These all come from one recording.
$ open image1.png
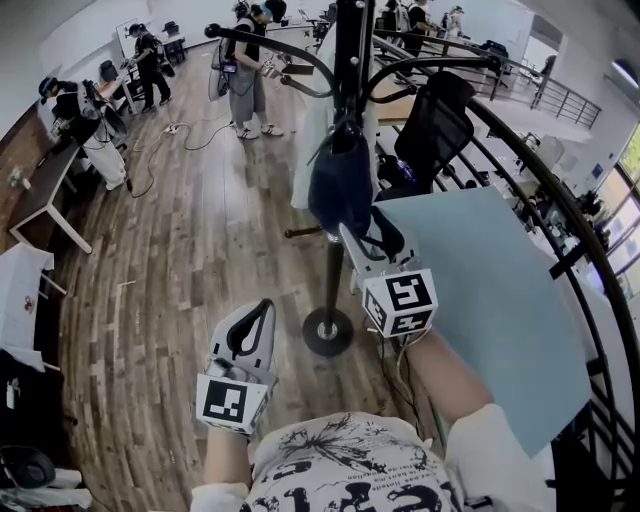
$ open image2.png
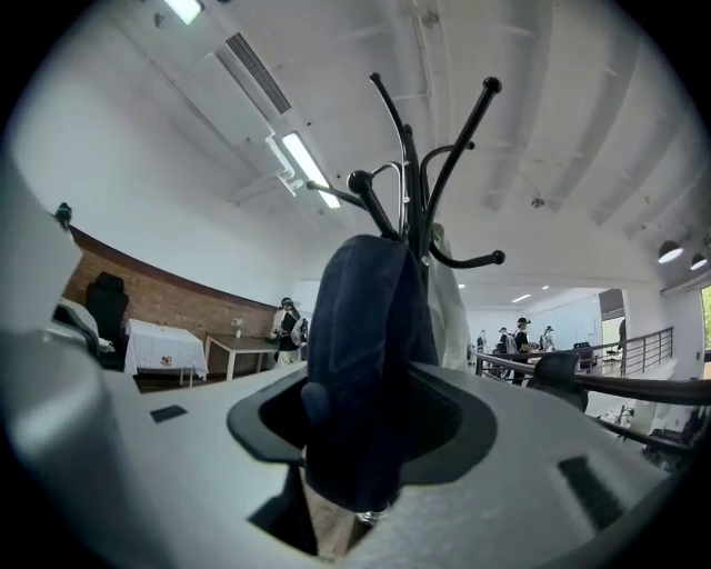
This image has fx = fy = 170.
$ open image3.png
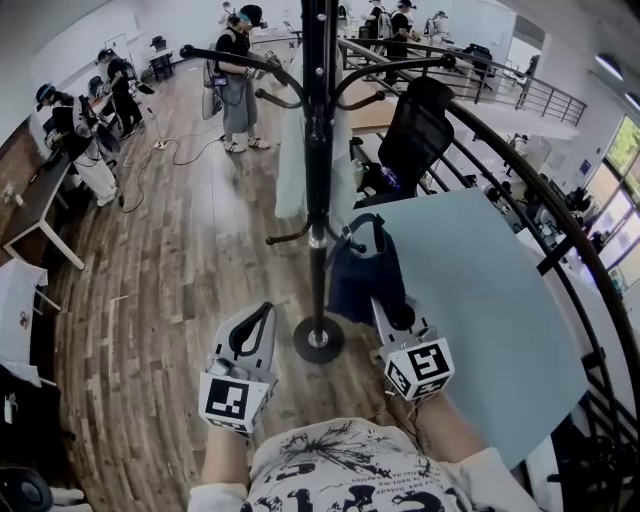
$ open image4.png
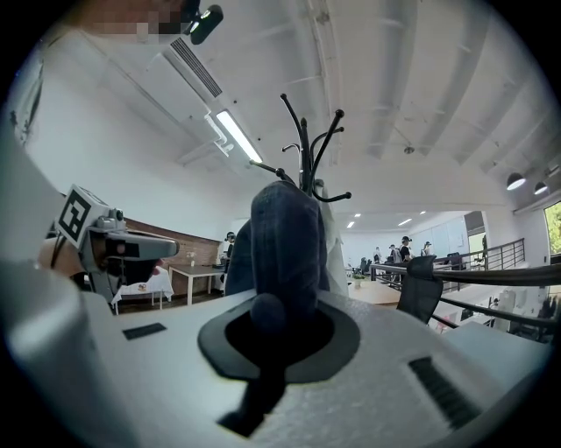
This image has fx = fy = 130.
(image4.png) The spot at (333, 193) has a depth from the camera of 3.04 m.
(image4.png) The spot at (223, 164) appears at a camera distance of 2.97 m.
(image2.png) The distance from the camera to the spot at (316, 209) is 2.92 m.
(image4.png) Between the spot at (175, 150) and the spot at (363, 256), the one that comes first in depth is the spot at (175, 150).
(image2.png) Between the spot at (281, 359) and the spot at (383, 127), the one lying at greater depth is the spot at (281, 359).
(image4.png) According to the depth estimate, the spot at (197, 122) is 1.45 m from the camera.
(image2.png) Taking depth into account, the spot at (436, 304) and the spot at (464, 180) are 2.81 m apart.
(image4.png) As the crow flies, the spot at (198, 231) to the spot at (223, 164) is 1.71 m.
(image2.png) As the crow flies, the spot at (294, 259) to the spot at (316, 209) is 1.26 m.
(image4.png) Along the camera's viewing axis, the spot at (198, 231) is 2.78 m out.
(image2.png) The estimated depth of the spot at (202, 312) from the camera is 1.93 m.
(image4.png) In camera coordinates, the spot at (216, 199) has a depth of 3.28 m.
